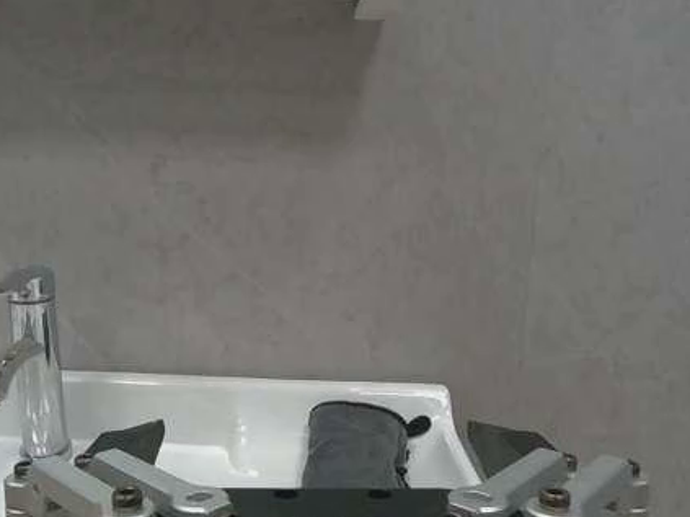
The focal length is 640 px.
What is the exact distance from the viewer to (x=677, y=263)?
0.693 meters

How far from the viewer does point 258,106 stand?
632mm

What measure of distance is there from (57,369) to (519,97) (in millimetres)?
523

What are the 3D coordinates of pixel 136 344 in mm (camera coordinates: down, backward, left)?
(92, -658, 223)

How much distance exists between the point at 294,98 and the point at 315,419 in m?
0.314

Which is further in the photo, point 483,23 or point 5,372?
point 483,23

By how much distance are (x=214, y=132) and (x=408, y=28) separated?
0.214m

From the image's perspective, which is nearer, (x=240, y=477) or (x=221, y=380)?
(x=240, y=477)

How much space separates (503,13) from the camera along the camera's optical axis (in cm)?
63.9

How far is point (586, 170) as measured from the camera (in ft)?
2.201

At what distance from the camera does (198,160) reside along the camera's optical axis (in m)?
0.635

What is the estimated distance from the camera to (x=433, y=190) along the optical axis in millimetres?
661

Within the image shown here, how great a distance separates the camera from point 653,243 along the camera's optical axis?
27.09 inches

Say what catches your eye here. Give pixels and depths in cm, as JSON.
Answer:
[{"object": "towel", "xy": [354, 447], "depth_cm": 55.7}]

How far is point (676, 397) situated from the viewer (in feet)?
2.351

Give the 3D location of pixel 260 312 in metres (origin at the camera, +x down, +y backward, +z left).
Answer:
(0.057, -0.664, 0.090)

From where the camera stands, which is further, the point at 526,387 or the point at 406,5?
the point at 526,387

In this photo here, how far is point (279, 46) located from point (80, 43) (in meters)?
0.195
